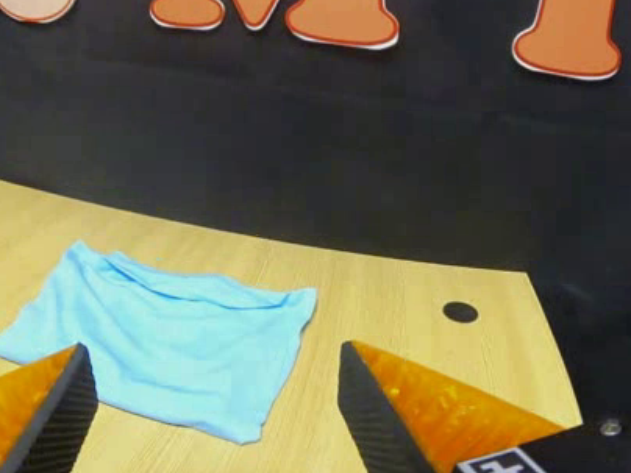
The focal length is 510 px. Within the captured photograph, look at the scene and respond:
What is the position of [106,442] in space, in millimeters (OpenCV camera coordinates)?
(-172, 224, 394)

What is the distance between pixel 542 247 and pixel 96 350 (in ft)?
2.186

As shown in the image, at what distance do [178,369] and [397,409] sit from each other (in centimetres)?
41.8

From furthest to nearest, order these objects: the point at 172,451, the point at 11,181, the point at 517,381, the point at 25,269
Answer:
the point at 11,181, the point at 25,269, the point at 517,381, the point at 172,451

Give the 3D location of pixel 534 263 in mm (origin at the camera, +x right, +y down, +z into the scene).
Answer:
(367, 66, 779)

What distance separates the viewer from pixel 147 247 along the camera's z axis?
29.10 inches

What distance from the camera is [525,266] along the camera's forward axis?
30.95 inches

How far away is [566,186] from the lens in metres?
0.692

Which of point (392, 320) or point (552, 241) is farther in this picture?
point (552, 241)

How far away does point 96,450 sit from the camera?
1.251 feet

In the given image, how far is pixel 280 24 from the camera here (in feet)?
2.009

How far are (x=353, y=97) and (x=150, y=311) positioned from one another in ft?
1.371

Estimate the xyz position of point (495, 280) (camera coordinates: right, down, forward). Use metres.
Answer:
(0.290, 0.089, 0.765)

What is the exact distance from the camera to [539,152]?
668 mm

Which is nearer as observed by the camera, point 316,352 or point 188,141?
point 316,352

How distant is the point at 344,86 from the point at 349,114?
1.82 inches

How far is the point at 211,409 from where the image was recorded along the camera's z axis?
452 millimetres

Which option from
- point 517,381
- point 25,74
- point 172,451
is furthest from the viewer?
point 25,74

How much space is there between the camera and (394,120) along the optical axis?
67.4 centimetres

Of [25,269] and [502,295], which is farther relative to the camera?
[502,295]

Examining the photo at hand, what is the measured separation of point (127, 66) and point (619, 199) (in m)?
0.813

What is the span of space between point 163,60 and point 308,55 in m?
0.222

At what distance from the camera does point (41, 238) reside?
69.8cm
